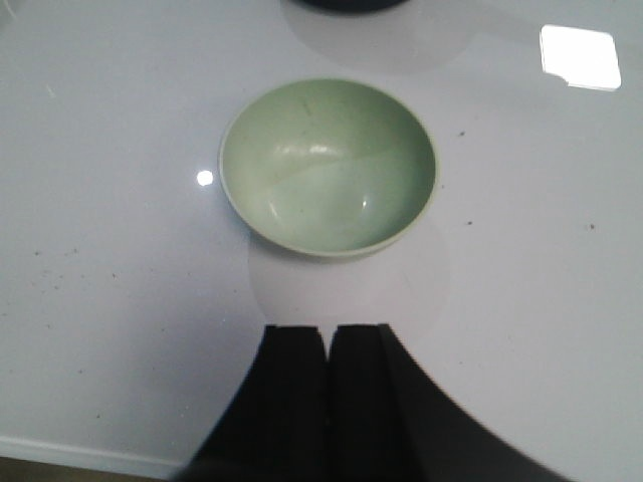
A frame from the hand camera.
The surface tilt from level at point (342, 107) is 71°.
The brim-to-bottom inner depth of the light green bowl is 4.8cm.
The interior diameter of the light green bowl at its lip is 12.6cm.
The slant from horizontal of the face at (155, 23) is 0°.
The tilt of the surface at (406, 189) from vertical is 22°.
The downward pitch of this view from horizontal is 64°.
